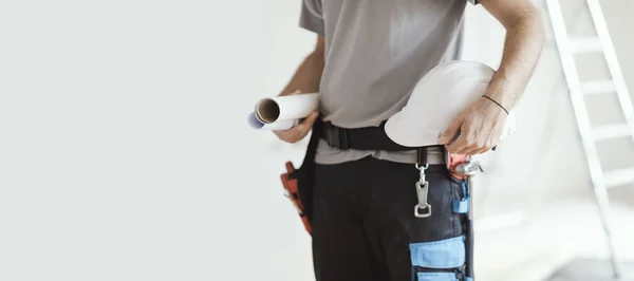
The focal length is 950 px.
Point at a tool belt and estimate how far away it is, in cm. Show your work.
Pixel: (345, 141)
Opposite edges: (281, 176), (467, 157)
Span in pixels = √((467 - 281)² + (176 - 157)²) = 187 px
Physical span ≈ 46.0 cm
Depth = focal length × physical span / span in pixels = 950 × 46.0 / 187 = 233.7 cm
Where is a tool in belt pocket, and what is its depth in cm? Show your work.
Pixel: (295, 193)
Opposite edges: (286, 162), (310, 233)
Span in pixels = √((310 - 286)² + (233 - 162)²) = 75 px
Physical span ≈ 19.1 cm
Depth = focal length × physical span / span in pixels = 950 × 19.1 / 75 = 241.9 cm
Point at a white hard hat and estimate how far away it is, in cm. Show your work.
Pixel: (441, 102)
Opposite edges: (389, 136), (493, 70)
Span in pixels = √((493 - 389)² + (136 - 70)²) = 123 px
Physical span ≈ 25.8 cm
Depth = focal length × physical span / span in pixels = 950 × 25.8 / 123 = 199.3 cm
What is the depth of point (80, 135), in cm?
245.4
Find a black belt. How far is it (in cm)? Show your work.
Pixel: (364, 139)
Opposite edges: (314, 128), (426, 152)
Span in pixels = √((426 - 314)² + (152 - 128)²) = 115 px
Physical span ≈ 26.5 cm
Depth = focal length × physical span / span in pixels = 950 × 26.5 / 115 = 218.9 cm
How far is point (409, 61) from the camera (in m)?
2.16
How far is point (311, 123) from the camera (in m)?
2.30
